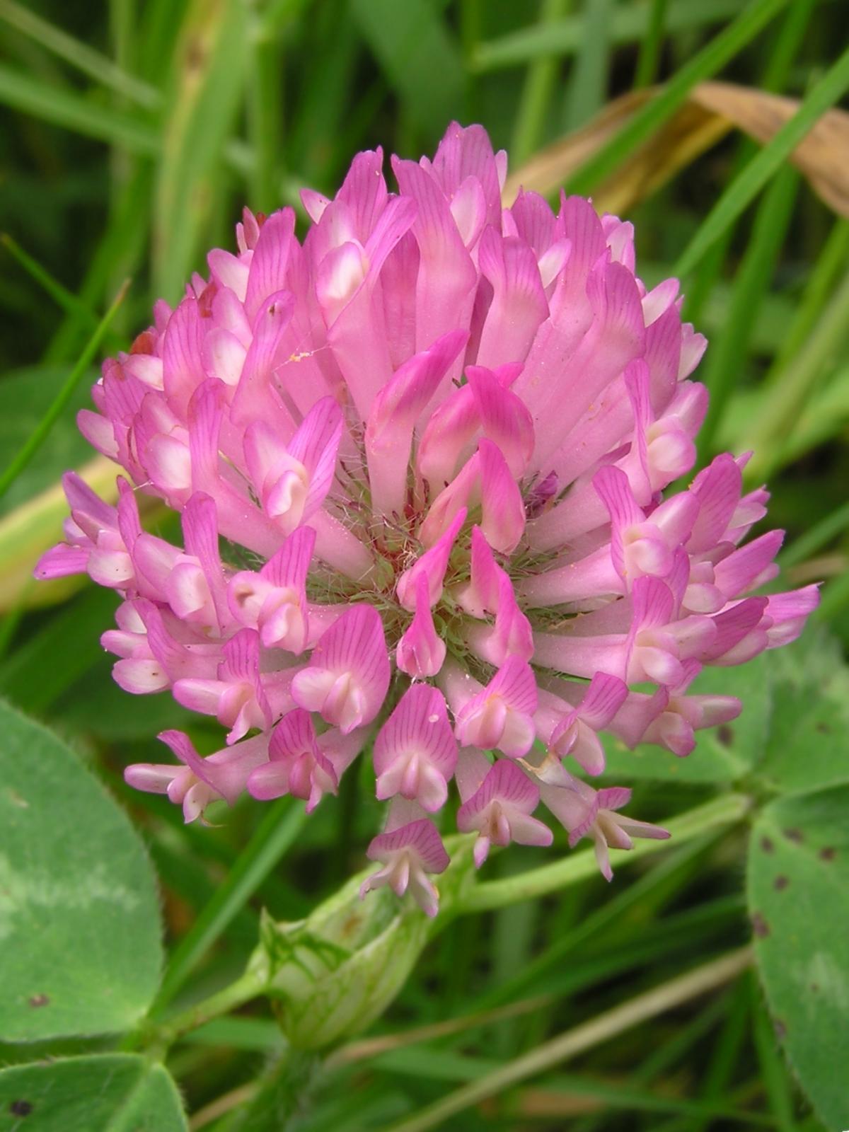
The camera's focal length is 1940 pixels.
Query: Could you estimate how far the green stem at (x=588, y=864) is from the camera in m? Roughly is fine. Just the number.
Result: 0.07
Query: How much more distant than the spot at pixel (x=347, y=263) is the spot at pixel (x=129, y=716) in m? Roughly is fine. Just the number.
Result: 0.03
Query: I want to know how far the spot at pixel (x=273, y=303) is from the camera. (Unit: m) Roughly is fine. Just the number.
Result: 0.07
Query: i need the depth for the spot at pixel (x=511, y=519)
(Unit: m) Roughly is fine. Just the number.
Result: 0.07
Query: Kindly provide the distance between the spot at pixel (x=129, y=716) and the spot at pixel (x=273, y=303). (Unit: m) Roughly is fine. Just the number.
Result: 0.04
